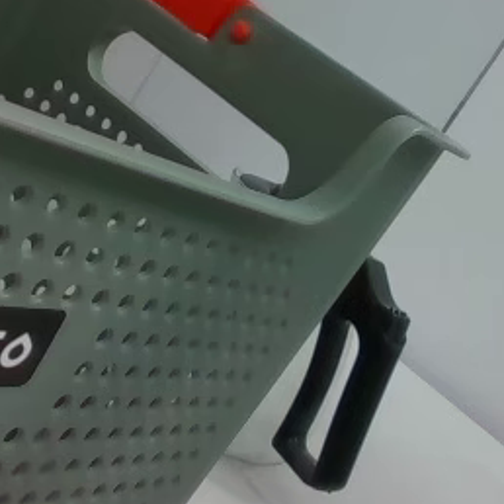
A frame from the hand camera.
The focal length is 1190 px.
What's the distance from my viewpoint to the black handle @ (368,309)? ~21.4 inches
